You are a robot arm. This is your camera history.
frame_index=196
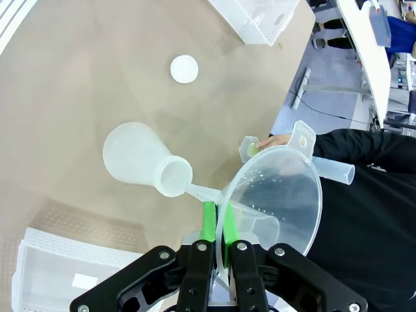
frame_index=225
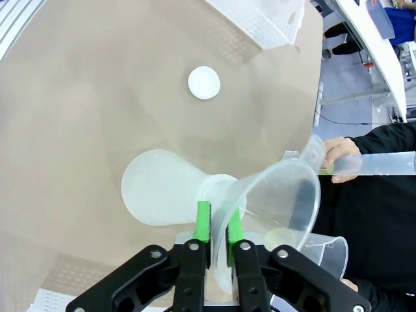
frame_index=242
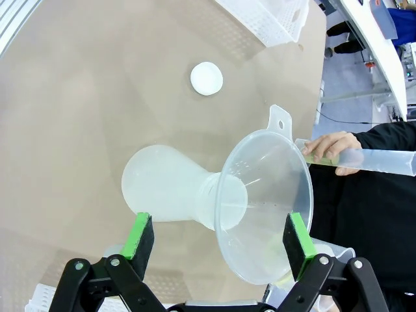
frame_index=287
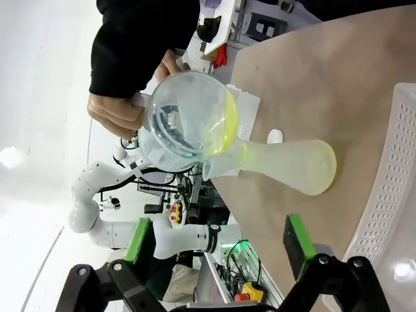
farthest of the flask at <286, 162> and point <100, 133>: point <100, 133>
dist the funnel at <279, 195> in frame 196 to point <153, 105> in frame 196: 29.9 centimeters
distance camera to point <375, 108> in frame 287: 30.1 centimeters
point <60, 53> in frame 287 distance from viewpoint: 336.9 centimeters
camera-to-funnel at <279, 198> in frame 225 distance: 17.6 centimeters
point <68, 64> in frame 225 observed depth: 26.1 centimeters
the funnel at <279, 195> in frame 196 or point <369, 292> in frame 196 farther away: point <369, 292> in frame 196
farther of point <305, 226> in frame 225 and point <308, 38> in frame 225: point <308, 38> in frame 225
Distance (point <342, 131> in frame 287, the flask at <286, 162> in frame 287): 12.9 centimeters
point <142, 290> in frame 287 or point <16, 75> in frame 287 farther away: point <16, 75> in frame 287
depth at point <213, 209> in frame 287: 238.6 centimeters
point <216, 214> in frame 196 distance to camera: 13.5 centimeters
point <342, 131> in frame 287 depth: 36.9 centimeters
